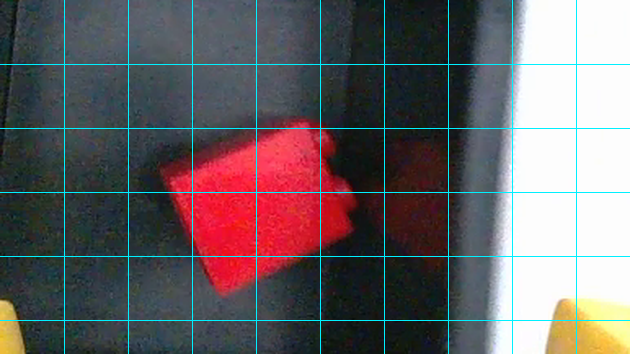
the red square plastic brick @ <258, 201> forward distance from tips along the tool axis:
6.3 cm.
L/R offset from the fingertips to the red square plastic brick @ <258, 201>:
Left: 0.5 cm.
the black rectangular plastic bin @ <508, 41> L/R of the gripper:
Right.
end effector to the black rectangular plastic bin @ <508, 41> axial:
5.0 cm.
